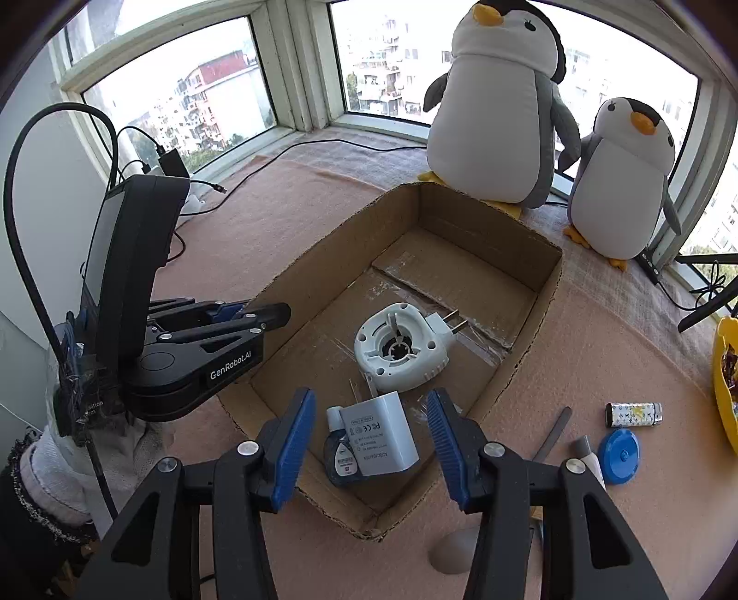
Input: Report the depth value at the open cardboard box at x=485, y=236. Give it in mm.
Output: 253 mm.
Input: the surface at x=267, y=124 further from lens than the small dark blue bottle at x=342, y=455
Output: Yes.
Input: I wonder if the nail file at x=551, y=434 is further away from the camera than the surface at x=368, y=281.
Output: No.
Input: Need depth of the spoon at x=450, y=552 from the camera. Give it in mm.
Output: 142 mm.
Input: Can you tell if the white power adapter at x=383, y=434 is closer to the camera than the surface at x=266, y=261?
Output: Yes.
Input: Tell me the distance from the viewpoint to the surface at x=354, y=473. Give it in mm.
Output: 162 mm.
